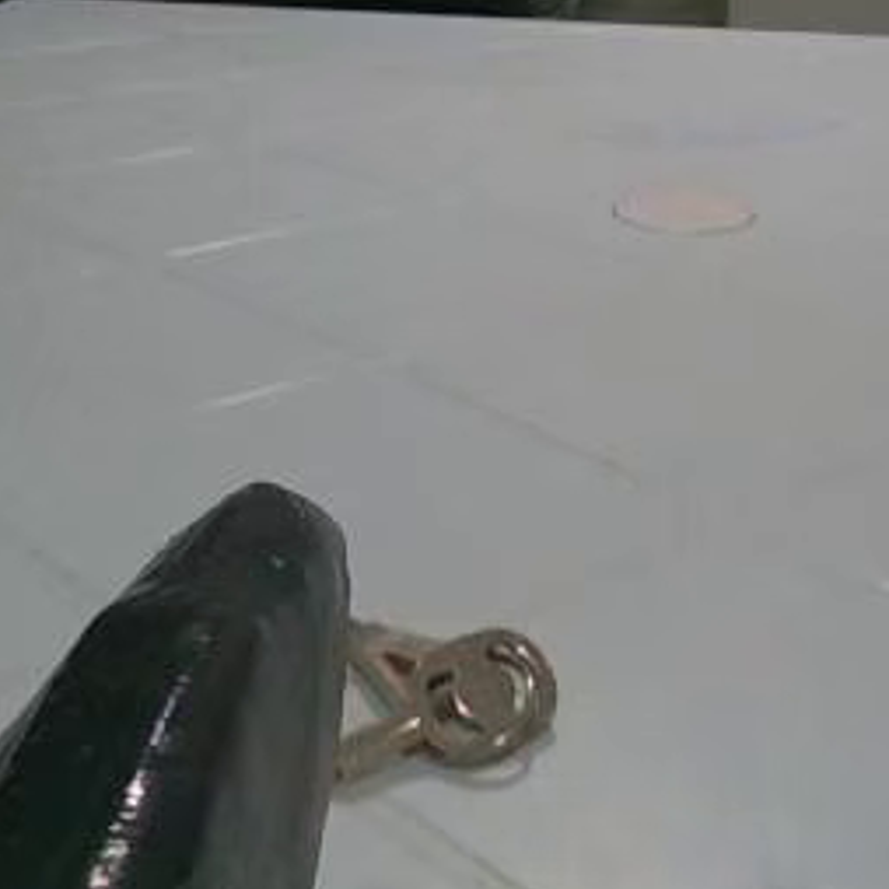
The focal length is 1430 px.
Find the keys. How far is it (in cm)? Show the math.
Location: (449, 694)
Edge pixels: (371, 707), (549, 716)
Apparent span = √((549 - 371)² + (716 - 707)²) = 178 px
Real span ≈ 3.2 cm
Distance = focal length · real span / apparent span = 1430 · 3.2 / 178 = 25.7 cm
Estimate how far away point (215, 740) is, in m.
0.069
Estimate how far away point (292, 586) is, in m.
0.085
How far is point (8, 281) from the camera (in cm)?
43.8
